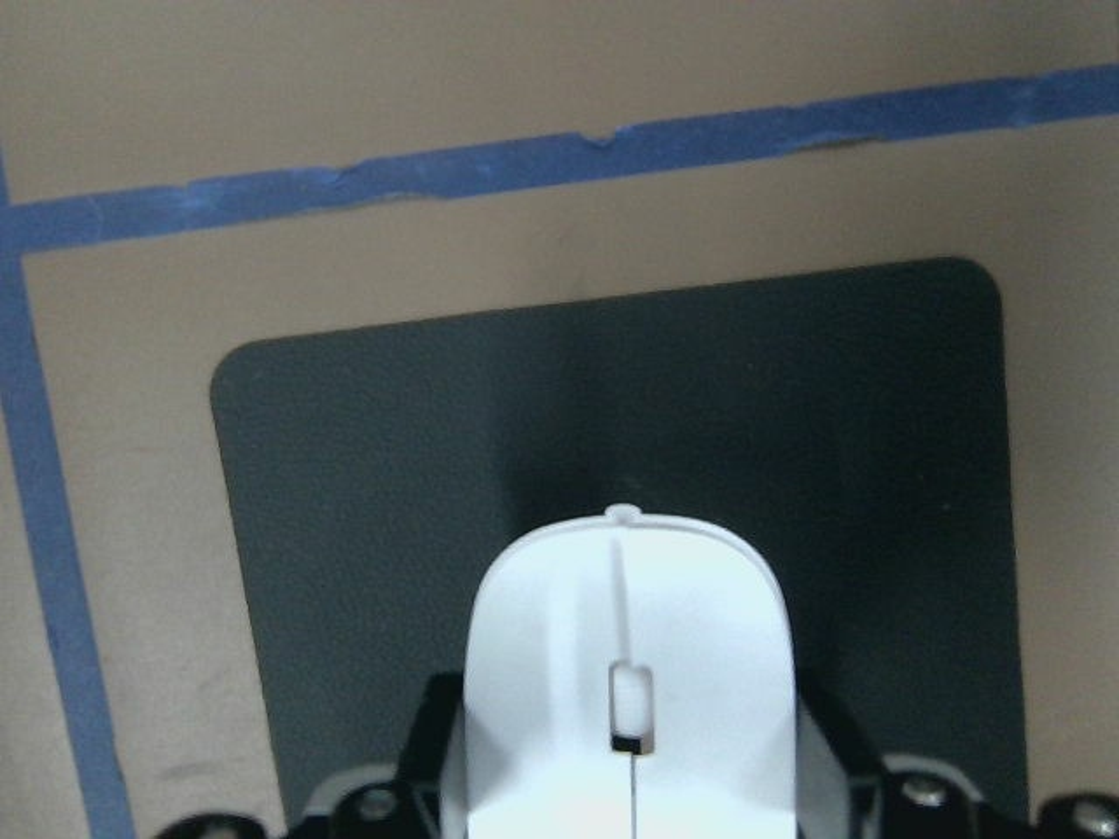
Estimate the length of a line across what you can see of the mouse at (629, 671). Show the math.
Physical size ≈ 5.5 cm
Opposite edges: (465, 671), (792, 671)
Size in pixels = 792 - 465 = 327 px
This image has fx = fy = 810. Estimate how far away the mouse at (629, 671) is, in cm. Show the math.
Depth = focal length * physical size / size in pixels = 810 * 5.5 / 327 = 13.6 cm
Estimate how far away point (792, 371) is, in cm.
17.4
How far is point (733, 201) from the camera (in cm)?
17.0
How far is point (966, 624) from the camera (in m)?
0.180
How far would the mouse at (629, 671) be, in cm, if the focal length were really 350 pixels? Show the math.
Depth = focal length * physical size / size in pixels = 350 * 5.5 / 327 = 5.9 cm
